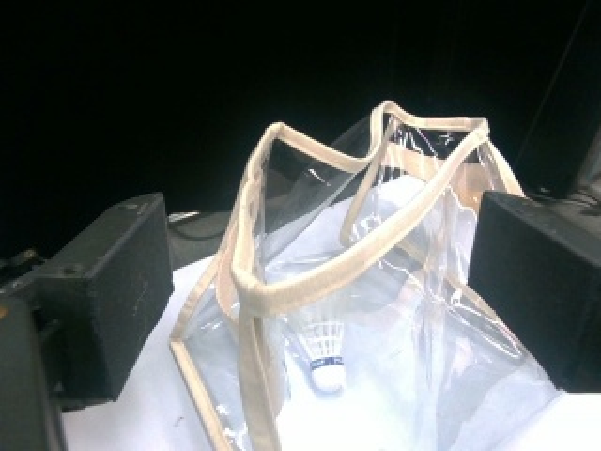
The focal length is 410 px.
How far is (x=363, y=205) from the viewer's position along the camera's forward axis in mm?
393

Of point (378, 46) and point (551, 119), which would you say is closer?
point (378, 46)

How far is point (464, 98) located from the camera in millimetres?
1424

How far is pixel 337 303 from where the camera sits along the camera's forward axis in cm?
37.9

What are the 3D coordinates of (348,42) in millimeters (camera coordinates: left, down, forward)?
(-121, -466, 1038)

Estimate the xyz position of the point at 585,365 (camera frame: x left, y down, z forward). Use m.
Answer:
(-0.054, 0.027, 0.078)

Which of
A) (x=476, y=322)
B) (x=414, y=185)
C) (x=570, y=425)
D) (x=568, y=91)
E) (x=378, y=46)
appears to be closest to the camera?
(x=570, y=425)

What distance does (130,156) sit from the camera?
2.672ft

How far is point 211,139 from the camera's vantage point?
91.5cm

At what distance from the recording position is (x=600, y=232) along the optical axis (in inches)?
55.57

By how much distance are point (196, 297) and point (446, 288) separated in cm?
22.8

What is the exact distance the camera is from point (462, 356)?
1.089 feet

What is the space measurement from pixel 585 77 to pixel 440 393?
1.282m

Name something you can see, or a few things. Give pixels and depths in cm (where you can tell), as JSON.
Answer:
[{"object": "cream fabric strap", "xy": [337, 273], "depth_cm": 13.1}, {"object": "clear bag", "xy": [365, 311]}, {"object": "white shuttlecock", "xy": [325, 357], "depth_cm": 33.8}]

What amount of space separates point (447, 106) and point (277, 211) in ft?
4.136

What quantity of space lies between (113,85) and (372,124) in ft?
1.912

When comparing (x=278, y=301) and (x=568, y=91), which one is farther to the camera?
(x=568, y=91)

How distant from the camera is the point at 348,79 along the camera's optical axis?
1095 millimetres
